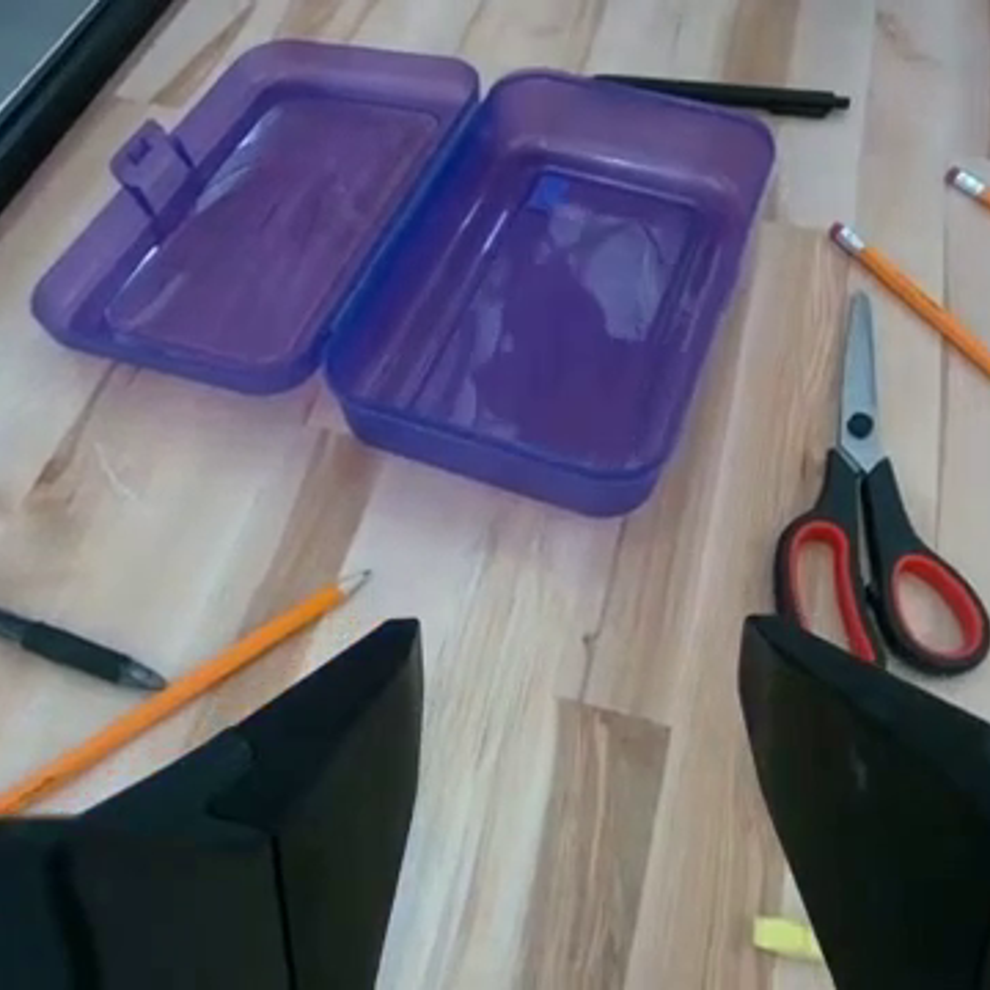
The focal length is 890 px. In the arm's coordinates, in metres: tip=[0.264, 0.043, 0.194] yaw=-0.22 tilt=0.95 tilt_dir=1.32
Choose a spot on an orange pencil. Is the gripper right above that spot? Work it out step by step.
Orange pencil: pixel (133, 724)
Going straight down, the gripper lands at: (518, 930)
Error right in the image ~ -0.131 m
Error up in the image ~ 0.062 m
Image right, in the arm's axes = (cos(yaw), sin(yaw)) = (cos(-0.22), sin(-0.22)) = (0.976, -0.218)
Image up, in the arm's axes = (-sin(yaw), cos(yaw)) = (0.218, 0.976)
Move = error right * image right + error up * image up = -0.131 * (0.976, -0.218) + 0.062 * (0.218, 0.976) = (-0.114, 0.089) m
Goal = tip + move = (0.264, 0.043) + (-0.114, 0.089) = (0.150, 0.132) m
Length of the move = sqrt((-0.114)**2 + 0.089**2) = 0.145 m
Lined up (within 0.02 m)? 0.145 >= 0.02, so no
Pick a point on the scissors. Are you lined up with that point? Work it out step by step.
Scissors: pixel (862, 482)
Going straight down, the gripper lands at: (518, 930)
Error right in the image ~ 0.137 m
Error up in the image ~ 0.160 m
Image right, in the arm's axes = (cos(yaw), sin(yaw)) = (cos(-0.22), sin(-0.22)) = (0.976, -0.218)
Image up, in the arm's axes = (-sin(yaw), cos(yaw)) = (0.218, 0.976)
Move = error right * image right + error up * image up = 0.137 * (0.976, -0.218) + 0.160 * (0.218, 0.976) = (0.169, 0.126) m
Goal = tip + move = (0.264, 0.043) + (0.169, 0.126) = (0.433, 0.169) m
Length of the move = sqrt(0.169**2 + 0.126**2) = 0.211 m
Lined up (within 0.02 m)? 0.211 >= 0.02, so no
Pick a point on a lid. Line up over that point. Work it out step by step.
Lid: pixel (202, 279)
Going straight down, the gripper lands at: (518, 930)
Error right in the image ~ -0.144 m
Error up in the image ~ 0.270 m
Image right, in the arm's axes = (cos(yaw), sin(yaw)) = (cos(-0.22), sin(-0.22)) = (0.976, -0.218)
Image up, in the arm's axes = (-sin(yaw), cos(yaw)) = (0.218, 0.976)
Move = error right * image right + error up * image up = -0.144 * (0.976, -0.218) + 0.270 * (0.218, 0.976) = (-0.082, 0.295) m
Goal = tip + move = (0.264, 0.043) + (-0.082, 0.295) = (0.182, 0.338) m
Length of the move = sqrt((-0.082)**2 + 0.295**2) = 0.306 m
Lined up before moving (within 0.02 m)? 0.306 >= 0.02, so no
